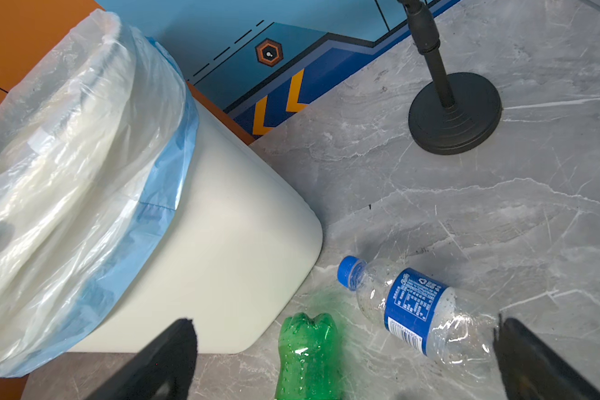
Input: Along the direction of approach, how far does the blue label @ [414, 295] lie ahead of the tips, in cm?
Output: 12.2
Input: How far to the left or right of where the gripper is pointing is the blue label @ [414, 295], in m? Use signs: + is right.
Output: 0.062
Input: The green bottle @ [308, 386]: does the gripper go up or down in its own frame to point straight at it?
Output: down
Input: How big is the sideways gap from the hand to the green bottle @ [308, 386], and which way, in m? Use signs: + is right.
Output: -0.031
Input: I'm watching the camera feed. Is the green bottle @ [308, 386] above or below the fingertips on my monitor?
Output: below
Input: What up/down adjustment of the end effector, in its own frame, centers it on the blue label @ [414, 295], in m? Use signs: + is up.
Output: -0.128
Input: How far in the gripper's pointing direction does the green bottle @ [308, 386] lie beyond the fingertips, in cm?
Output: 9.7
